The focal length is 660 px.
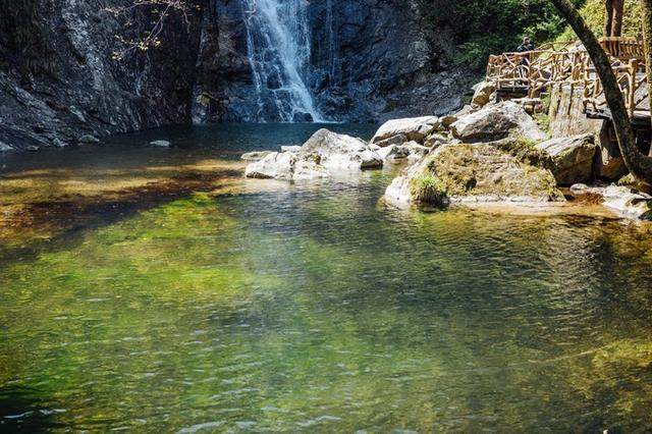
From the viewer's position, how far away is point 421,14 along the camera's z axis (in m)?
42.2

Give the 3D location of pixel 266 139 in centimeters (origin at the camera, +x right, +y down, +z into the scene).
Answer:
(-260, -340, 2886)

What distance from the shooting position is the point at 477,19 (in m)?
40.3

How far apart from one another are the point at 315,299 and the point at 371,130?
2523cm

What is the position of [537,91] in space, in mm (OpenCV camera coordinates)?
(7481, -4453, 23391)

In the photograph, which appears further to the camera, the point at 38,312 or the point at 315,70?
the point at 315,70

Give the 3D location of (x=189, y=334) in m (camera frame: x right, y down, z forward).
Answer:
(-1.53, 1.32, 7.42)

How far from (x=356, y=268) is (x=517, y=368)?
3.69m

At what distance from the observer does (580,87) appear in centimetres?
1805

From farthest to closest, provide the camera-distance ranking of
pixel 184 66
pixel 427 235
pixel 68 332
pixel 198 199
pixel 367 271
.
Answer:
1. pixel 184 66
2. pixel 198 199
3. pixel 427 235
4. pixel 367 271
5. pixel 68 332

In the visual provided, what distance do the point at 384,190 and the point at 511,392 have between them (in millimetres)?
10709

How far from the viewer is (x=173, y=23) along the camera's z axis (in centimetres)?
3784

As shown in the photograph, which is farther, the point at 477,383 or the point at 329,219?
the point at 329,219

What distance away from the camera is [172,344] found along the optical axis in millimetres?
7133

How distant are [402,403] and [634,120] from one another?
34.4 ft

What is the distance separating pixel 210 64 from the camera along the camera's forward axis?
132 feet

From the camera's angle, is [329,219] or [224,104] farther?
[224,104]

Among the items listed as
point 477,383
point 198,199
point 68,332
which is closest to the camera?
point 477,383

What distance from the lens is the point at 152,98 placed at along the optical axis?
113 ft

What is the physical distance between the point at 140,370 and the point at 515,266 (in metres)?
5.83

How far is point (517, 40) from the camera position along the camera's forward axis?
37.1 m

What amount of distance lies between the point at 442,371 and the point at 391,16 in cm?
3869

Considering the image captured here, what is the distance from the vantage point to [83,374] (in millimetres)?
6430
